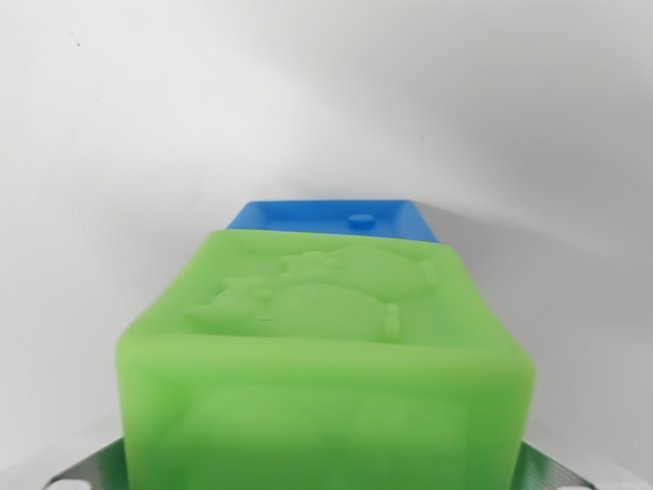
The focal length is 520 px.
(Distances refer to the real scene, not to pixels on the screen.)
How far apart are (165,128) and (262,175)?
0.033 meters

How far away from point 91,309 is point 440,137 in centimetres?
13.0

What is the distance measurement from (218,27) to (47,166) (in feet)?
0.230

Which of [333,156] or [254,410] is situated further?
[333,156]

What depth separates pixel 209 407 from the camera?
0.072 m

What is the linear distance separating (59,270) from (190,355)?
0.419 feet

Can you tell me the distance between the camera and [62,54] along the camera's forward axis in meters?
0.156

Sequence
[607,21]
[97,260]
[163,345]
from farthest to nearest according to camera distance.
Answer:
[97,260]
[607,21]
[163,345]

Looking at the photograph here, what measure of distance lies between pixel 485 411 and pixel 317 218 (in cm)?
9.4

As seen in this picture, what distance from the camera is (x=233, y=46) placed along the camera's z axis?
15.5cm

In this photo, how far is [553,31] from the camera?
6.02 inches

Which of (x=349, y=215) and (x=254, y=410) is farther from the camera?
(x=349, y=215)

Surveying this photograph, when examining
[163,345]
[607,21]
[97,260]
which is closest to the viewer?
[163,345]

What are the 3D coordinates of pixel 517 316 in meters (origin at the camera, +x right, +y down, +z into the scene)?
(0.062, 0.024, 0.177)

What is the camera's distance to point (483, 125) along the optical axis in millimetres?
160

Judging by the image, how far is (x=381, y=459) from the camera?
0.245ft

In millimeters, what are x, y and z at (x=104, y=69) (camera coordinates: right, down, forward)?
(-69, -53, 157)

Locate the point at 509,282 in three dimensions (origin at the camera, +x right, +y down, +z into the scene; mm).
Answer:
(59, 12, 174)

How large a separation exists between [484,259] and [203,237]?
9.3 cm

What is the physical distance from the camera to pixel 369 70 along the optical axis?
15.6cm

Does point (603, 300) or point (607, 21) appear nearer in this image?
point (607, 21)

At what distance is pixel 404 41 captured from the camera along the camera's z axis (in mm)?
154

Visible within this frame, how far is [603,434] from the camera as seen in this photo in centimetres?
18.8
